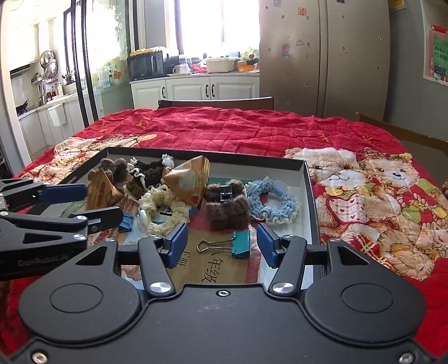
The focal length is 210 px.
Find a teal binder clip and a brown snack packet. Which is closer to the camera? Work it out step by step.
Teal binder clip: pixel (240, 248), depth: about 17.4 cm
Brown snack packet: pixel (189, 180), depth: about 21.0 cm
Comparison: 17.4 < 21.0
Answer: teal binder clip
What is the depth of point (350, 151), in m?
0.346
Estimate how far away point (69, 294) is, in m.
0.042
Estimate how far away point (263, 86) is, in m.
1.273
